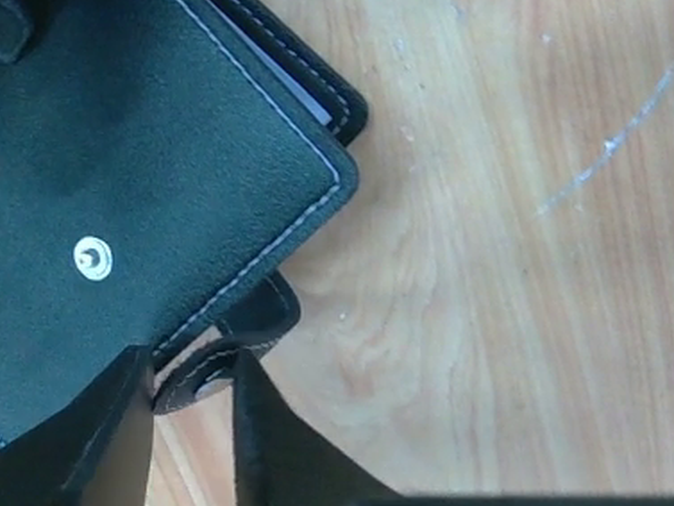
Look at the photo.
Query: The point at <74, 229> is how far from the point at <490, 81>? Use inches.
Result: The distance is about 3.4 in.
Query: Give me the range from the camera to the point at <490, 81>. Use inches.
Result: About 6.0 in from the camera.
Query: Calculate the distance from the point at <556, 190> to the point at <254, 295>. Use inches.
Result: It's about 2.5 in.
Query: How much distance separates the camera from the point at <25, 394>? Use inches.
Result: Roughly 6.2 in.
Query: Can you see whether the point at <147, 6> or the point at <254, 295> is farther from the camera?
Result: The point at <254, 295> is the farther one.
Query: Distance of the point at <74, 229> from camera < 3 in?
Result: No
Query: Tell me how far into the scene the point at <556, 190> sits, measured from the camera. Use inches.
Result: Looks like 6.3 in.
